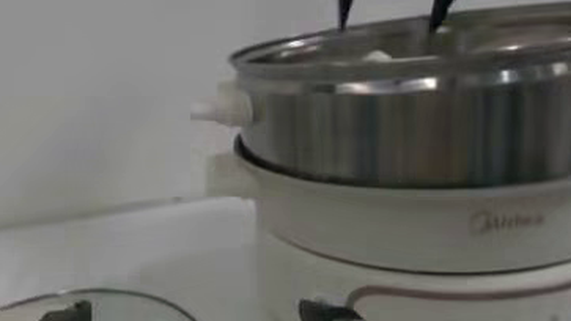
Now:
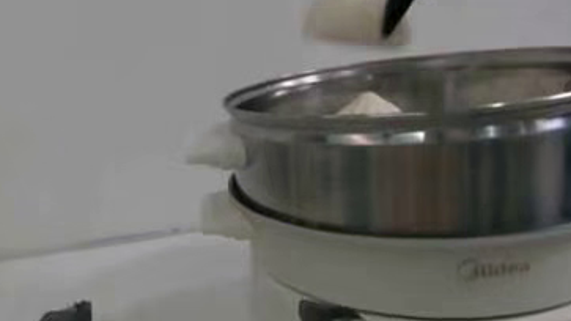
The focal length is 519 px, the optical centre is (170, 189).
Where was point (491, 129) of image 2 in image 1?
[507, 74]
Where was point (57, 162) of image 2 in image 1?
[58, 130]
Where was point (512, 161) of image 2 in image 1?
[527, 108]
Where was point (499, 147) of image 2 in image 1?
[514, 93]
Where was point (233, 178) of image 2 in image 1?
[239, 138]
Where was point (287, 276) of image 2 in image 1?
[293, 233]
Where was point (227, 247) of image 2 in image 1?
[230, 214]
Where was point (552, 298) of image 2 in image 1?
[565, 251]
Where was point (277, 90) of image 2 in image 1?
[284, 50]
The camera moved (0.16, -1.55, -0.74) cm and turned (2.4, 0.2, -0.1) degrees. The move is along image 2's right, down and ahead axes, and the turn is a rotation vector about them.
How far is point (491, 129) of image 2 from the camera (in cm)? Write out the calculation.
Same point in image 1: (507, 74)
Lens distortion: small
Corrected for the turn = (507, 74) rotated by (-2.4, -0.2, 0.1) degrees = (502, 97)
Disparity in y = 97 - 129 = -32 px
Pixels from centre = 97 - 189 = -92 px
Depth = (focal length * move down - pixels from centre * move ahead) / disparity = (519 * (-1.55) - (-92) * (-0.74)) / (-32) = (-804.45 - 68.08) / (-32) = -872.53 / (-32) = 27.3 cm
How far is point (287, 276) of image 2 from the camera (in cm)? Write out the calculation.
Same point in image 1: (293, 233)
Lens distortion: small
Corrected for the turn = (293, 233) rotated by (-2.4, -0.2, 0.1) degrees = (292, 255)
Disparity in y = 255 - 276 = -21 px
Pixels from centre = 255 - 189 = 66 px
Depth = (focal length * move down - pixels from centre * move ahead) / disparity = (519 * (-1.55) - 66 * (-0.74)) / (-21) = (-804.45 - (-48.84)) / (-21) = -755.61 / (-21) = 36.0 cm
